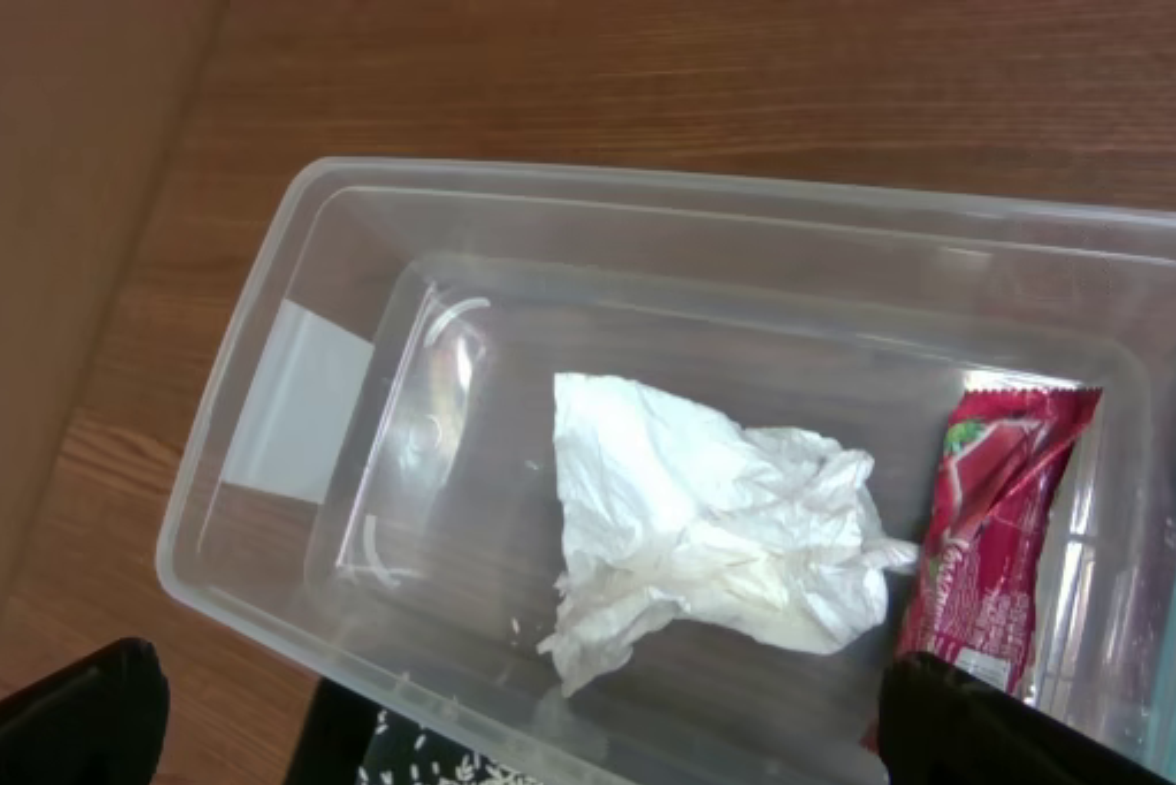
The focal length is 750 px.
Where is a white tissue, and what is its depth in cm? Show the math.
Pixel: (721, 532)
Edges: (564, 533), (913, 554)
Span in pixels = √((913 - 564)² + (554 - 533)²) = 350 px
Real span ≈ 12.2 cm
Distance from the camera = focal length · real span / span in pixels = 750 · 12.2 / 350 = 26.1 cm
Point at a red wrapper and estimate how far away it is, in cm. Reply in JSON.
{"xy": [1013, 433], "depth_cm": 25.3}
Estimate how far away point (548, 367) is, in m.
0.355
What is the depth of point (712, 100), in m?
0.362
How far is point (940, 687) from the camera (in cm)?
8.4
